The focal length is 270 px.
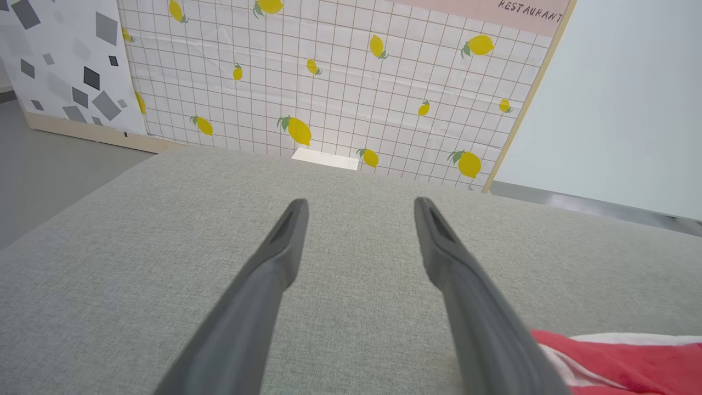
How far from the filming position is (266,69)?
80.1cm

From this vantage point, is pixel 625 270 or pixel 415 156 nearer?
pixel 625 270

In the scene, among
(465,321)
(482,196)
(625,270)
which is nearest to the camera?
(465,321)

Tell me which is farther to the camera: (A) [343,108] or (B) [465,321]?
(A) [343,108]

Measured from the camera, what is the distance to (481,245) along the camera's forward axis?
29.1 centimetres

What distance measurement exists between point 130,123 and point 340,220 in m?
1.059

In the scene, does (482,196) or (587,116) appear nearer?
(482,196)

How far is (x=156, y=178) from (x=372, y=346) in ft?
1.051

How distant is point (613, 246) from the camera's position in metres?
0.337

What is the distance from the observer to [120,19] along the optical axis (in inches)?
29.87

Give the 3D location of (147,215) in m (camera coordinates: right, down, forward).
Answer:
(-0.206, 0.029, 0.266)

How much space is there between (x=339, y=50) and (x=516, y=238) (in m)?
0.673

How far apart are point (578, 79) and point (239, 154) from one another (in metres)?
1.093

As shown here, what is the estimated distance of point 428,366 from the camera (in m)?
0.178

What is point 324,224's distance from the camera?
0.928 feet

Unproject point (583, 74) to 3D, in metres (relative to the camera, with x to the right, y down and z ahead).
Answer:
(0.780, -0.377, 0.863)

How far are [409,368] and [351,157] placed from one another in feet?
2.573

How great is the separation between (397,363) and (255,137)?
0.880 m

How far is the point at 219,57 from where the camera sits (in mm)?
795

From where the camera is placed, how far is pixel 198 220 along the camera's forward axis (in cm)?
26.6

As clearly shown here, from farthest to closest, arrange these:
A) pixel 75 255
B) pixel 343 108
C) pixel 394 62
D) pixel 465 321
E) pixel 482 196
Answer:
pixel 343 108, pixel 394 62, pixel 482 196, pixel 75 255, pixel 465 321

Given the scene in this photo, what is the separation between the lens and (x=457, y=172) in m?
0.911

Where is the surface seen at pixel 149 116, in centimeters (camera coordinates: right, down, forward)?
(-70.7, -25.2, 92.2)
